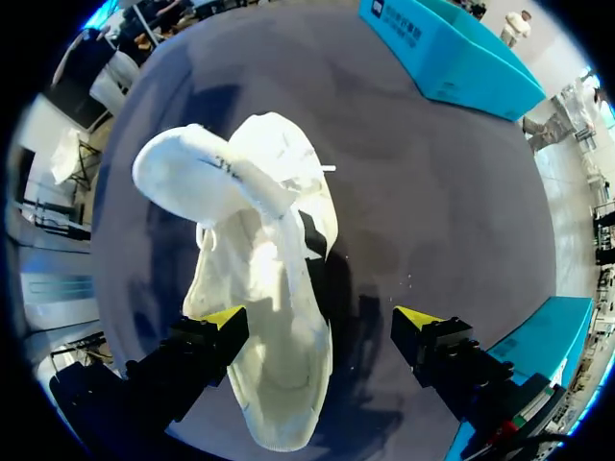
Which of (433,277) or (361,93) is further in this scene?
(361,93)

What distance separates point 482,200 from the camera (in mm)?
219

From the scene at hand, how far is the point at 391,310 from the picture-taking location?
20.0cm

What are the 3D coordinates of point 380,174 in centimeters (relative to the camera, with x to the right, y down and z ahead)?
(6.7, -7.0, 21.6)

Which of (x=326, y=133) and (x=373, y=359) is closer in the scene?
(x=373, y=359)

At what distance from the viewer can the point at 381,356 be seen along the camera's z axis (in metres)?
0.193

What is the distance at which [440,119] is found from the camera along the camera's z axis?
23.1 cm

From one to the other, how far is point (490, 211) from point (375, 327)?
23.3 cm

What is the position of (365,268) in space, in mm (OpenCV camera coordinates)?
(46, 34, 204)

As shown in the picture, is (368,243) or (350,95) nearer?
(368,243)

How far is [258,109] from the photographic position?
22.3cm

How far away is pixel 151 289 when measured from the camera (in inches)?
7.57

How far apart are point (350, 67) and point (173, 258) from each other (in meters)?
0.375

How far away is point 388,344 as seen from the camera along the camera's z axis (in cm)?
19.5

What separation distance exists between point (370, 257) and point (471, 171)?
204mm

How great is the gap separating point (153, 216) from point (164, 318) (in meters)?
0.136

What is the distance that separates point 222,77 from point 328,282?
36.1 cm

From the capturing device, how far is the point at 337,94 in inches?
9.01

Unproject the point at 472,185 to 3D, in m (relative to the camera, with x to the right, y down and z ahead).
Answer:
(0.213, -0.071, 0.220)

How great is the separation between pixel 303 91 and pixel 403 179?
0.180 m

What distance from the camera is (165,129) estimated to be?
219mm
